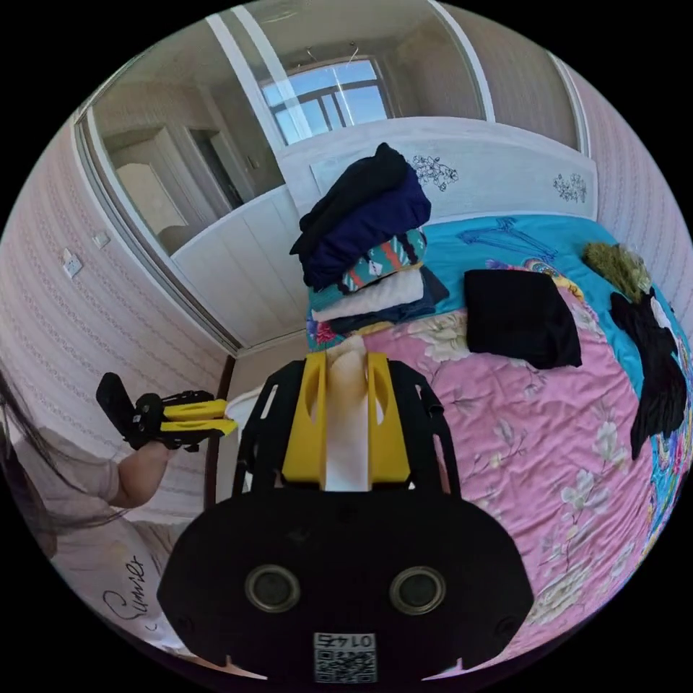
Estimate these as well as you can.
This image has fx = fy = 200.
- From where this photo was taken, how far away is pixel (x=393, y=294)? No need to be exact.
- It's about 49 centimetres away.
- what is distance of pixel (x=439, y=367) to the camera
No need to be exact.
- Estimated at 42 centimetres.
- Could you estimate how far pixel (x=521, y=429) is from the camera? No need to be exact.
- 29 centimetres, roughly.
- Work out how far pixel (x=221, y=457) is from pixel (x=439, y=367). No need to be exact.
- 148 centimetres
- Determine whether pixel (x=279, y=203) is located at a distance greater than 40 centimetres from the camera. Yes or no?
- yes
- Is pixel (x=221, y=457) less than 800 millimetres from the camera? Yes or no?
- no
